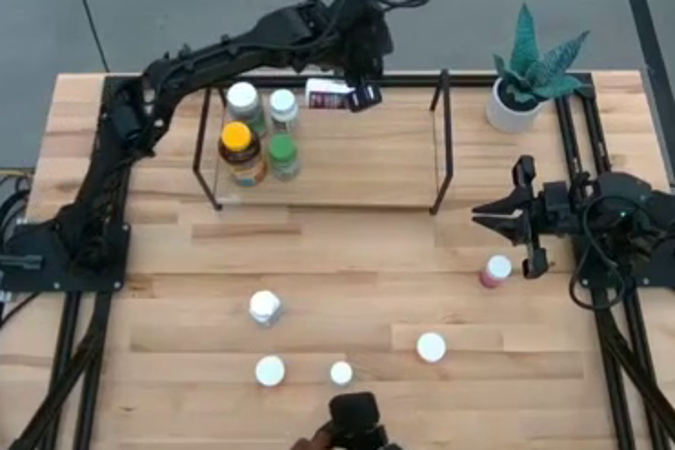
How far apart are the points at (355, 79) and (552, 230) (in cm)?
38.5
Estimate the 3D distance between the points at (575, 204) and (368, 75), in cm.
37.6
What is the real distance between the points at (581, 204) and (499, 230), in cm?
12.4
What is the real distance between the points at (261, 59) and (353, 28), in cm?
14.5
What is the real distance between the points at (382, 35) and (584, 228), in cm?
41.9
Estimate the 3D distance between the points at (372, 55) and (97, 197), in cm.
46.5
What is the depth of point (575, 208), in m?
0.85
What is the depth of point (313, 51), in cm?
81.1
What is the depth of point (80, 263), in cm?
93.6
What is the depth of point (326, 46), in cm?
81.6
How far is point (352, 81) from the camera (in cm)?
96.1
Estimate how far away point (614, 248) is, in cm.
92.7
